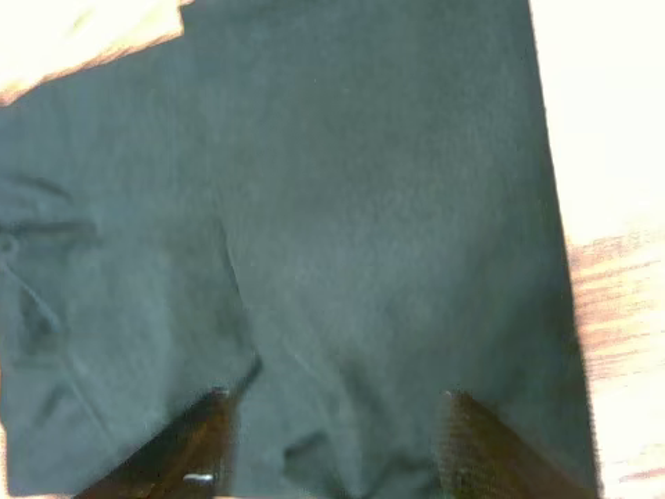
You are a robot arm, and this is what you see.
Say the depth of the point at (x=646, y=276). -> 17.0 cm or so.
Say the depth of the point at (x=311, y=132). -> 21.3 cm or so.
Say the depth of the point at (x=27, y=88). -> 28.2 cm or so.
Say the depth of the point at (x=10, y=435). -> 31.9 cm or so.
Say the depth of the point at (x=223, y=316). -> 24.2 cm or so.
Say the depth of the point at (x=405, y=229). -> 19.8 cm or so.
